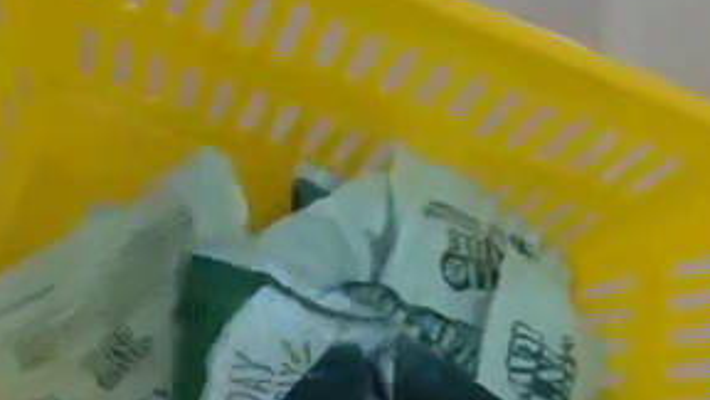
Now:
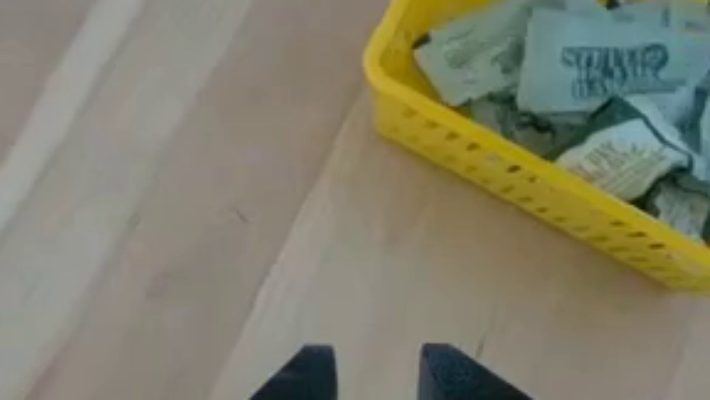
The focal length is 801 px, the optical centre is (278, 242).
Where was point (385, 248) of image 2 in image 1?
out of view
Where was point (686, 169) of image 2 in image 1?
out of view
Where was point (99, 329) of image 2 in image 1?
out of view
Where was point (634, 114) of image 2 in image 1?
out of view
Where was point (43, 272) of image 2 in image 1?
out of view
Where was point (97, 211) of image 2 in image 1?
out of view
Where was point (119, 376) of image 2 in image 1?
out of view
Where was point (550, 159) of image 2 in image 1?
out of view
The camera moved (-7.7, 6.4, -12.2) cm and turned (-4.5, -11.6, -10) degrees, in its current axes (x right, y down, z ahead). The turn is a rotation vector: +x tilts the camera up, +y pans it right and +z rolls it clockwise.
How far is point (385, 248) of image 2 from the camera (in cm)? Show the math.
Same point in image 1: out of view, so can't triangulate
Depth ≈ 26.8 cm
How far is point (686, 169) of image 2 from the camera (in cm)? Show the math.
Same point in image 1: out of view, so can't triangulate
Depth ≈ 25.0 cm
